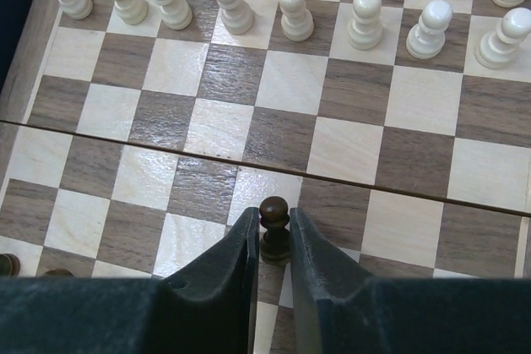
what's the side-to-side gap from the fingers to the board at pixel 441,128
(Unit: centimetres) Positive means right.
=> 7.3
what's the side-to-side gap from the fingers to the dark pawn at pixel 1,264
(Unit: centimetres) Count right as positive.
=> -13.3
